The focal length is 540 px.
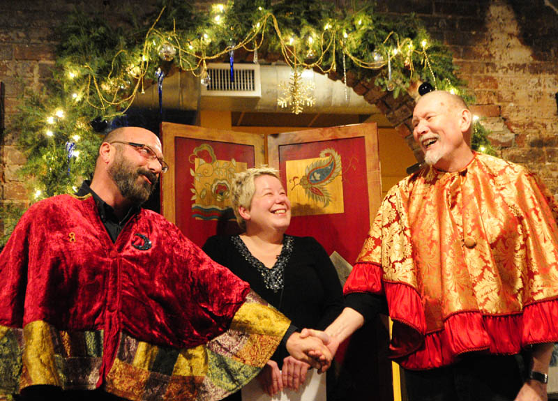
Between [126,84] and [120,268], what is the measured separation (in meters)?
1.55

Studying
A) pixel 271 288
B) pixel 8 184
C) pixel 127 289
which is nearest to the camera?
pixel 127 289

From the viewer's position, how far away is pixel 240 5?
3.35m

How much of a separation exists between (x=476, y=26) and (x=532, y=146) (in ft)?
3.22

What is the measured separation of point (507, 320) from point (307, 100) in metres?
2.10

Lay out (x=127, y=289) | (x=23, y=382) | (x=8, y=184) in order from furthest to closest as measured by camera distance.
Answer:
(x=8, y=184) > (x=127, y=289) > (x=23, y=382)

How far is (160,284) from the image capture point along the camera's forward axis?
2.13 metres

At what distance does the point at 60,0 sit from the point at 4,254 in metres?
2.19

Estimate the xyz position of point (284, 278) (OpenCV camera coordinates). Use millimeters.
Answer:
(25, 380, 2645)

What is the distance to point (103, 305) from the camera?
197 centimetres

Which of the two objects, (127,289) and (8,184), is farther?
(8,184)

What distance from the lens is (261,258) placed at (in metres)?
2.74

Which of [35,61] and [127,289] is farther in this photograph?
[35,61]

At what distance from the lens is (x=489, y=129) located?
3832mm

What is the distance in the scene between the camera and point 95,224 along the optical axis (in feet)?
6.86

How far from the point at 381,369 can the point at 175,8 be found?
242 cm

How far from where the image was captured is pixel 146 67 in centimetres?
323

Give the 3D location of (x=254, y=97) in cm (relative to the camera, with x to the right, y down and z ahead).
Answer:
(-23, -97, 513)

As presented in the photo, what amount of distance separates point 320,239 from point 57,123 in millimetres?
1695

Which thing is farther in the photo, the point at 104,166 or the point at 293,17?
the point at 293,17

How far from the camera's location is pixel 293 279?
2.65 meters

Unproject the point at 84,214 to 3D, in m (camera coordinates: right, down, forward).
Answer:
(-0.75, 0.05, 2.08)

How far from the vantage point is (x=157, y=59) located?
322 cm
